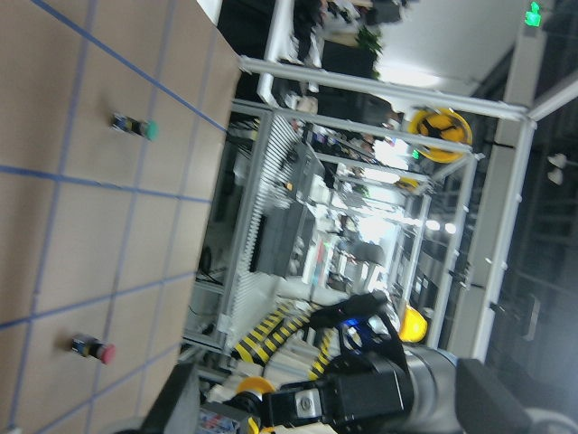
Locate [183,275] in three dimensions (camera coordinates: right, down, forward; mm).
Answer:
(-232, 126, 890)

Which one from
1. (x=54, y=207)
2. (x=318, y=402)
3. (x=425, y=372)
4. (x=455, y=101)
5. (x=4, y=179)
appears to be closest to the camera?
(x=318, y=402)

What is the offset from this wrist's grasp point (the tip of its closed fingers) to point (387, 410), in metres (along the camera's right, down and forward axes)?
(0.069, 0.108, 0.196)

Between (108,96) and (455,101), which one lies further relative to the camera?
(455,101)

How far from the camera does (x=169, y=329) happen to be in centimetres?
88.2

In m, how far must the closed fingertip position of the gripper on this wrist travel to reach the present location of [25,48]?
0.51

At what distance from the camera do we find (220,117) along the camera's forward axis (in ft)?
2.99

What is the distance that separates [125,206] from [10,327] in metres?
0.24

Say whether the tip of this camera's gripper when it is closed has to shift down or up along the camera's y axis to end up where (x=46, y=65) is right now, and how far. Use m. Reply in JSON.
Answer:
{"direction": "up", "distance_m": 0.241}

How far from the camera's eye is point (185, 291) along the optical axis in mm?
901

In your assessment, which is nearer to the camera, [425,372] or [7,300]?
[425,372]

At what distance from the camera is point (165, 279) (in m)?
0.84

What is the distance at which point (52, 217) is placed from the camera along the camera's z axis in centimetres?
55.9

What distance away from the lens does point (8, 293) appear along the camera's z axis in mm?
523

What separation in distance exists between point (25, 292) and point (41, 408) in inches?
7.69

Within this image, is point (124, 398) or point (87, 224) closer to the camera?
point (87, 224)

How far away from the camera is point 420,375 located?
1.303 feet

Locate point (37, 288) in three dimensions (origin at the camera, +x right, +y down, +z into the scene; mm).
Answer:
(-344, 98, 561)

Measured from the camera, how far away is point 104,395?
0.75 metres

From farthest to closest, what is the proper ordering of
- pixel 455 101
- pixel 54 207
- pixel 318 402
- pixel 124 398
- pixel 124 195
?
pixel 455 101 > pixel 124 398 > pixel 124 195 > pixel 54 207 > pixel 318 402

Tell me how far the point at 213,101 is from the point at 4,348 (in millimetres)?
577

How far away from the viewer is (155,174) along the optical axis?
2.425 ft

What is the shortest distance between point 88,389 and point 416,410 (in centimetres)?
57.2

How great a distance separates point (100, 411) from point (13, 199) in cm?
44.6

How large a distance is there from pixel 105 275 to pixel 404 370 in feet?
1.66

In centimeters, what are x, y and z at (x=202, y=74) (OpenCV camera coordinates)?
(-17.9, -28.0, 82.7)

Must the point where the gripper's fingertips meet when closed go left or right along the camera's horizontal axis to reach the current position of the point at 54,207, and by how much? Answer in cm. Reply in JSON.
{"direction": "left", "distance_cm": 33.1}
